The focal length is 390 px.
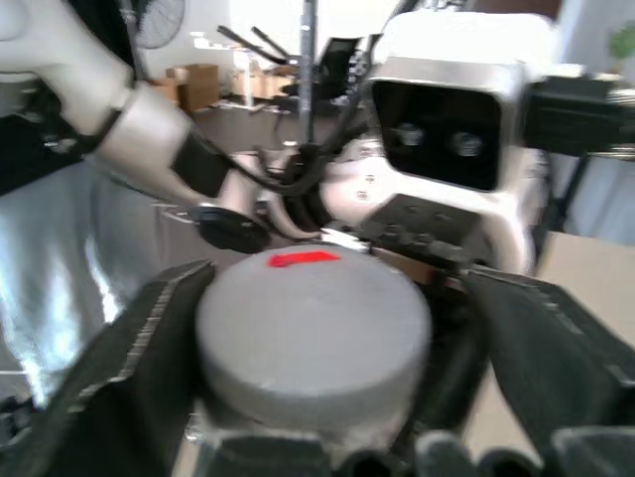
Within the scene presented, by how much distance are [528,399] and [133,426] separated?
71 mm

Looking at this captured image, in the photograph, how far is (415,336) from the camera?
0.080 m

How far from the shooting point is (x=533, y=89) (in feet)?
0.329

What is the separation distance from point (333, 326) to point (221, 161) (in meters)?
0.228

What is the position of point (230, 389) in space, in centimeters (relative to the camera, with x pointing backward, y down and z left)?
(-7.0, 2.7, 1.5)

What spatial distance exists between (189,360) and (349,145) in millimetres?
172

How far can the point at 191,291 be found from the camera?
0.085 m

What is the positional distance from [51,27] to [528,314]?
0.887ft

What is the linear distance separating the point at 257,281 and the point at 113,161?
0.211m

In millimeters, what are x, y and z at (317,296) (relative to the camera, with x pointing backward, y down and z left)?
(-86, 13, -1)

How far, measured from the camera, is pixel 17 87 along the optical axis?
0.219 meters

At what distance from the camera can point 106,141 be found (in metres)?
0.244

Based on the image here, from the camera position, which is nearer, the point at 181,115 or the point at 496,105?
the point at 496,105

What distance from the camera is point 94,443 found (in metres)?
0.056

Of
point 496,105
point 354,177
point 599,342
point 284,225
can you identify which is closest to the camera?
point 599,342

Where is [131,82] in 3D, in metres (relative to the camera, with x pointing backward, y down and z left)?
(-0.255, -0.102, 0.120)

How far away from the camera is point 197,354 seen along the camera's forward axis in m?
0.078

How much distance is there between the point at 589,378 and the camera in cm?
6.2

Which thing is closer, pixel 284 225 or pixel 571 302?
pixel 571 302

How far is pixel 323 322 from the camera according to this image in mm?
80

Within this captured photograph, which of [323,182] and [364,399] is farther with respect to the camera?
[323,182]

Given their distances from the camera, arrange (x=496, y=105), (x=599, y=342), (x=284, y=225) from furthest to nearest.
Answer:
(x=284, y=225)
(x=496, y=105)
(x=599, y=342)

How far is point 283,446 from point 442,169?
0.097m
